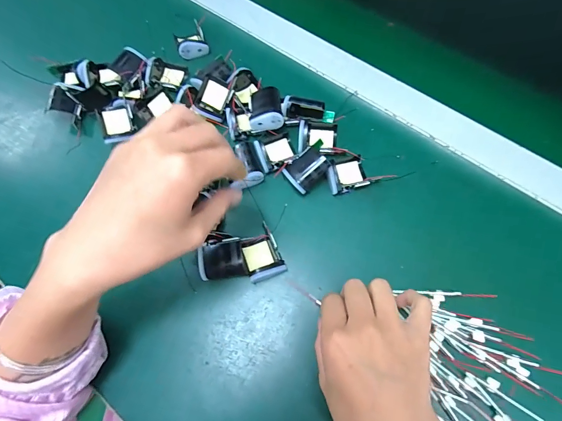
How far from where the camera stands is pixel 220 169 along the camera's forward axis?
19.3 cm

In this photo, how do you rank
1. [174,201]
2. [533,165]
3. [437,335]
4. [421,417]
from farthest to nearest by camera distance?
1. [533,165]
2. [437,335]
3. [421,417]
4. [174,201]

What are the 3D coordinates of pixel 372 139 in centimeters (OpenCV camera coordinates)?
(10.1, -7.8, 35.3)

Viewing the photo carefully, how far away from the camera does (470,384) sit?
265 mm

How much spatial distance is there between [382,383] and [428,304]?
2.83 inches

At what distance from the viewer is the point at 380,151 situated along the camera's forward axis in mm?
350

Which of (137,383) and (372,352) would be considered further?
(137,383)

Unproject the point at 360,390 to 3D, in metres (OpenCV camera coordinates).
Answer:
(0.052, 0.117, 0.209)

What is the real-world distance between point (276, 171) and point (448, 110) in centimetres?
21.1

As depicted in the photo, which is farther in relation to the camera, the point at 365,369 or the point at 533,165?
the point at 533,165

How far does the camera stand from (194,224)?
0.20m

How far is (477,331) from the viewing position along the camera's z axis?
10.94 inches

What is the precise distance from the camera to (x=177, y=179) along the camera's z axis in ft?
0.56

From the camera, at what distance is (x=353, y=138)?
1.165ft

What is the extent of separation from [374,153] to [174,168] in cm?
24.3

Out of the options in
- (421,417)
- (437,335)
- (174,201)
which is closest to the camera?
(174,201)

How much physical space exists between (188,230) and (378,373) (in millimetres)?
153

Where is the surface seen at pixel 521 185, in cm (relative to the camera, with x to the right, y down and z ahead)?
(24.3, -2.5, 32.3)

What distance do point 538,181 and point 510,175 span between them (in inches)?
1.04

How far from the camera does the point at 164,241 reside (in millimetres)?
183

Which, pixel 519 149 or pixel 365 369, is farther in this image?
pixel 519 149

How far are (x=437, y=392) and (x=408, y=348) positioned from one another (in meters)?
0.08

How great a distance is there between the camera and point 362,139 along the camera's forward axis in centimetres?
35.4
